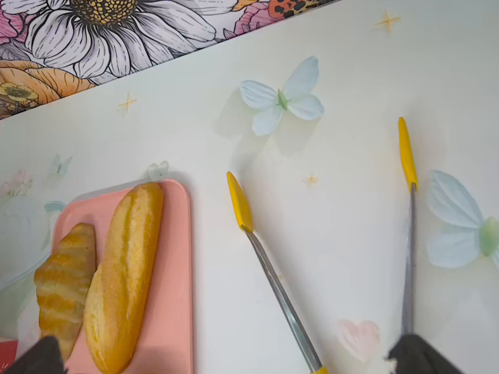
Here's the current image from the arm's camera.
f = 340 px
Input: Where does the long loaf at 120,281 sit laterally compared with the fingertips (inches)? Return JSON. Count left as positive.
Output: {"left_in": 4.8}
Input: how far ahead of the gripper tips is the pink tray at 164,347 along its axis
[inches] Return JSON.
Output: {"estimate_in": 7.2}
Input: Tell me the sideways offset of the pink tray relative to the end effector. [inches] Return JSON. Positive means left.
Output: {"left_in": 2.9}
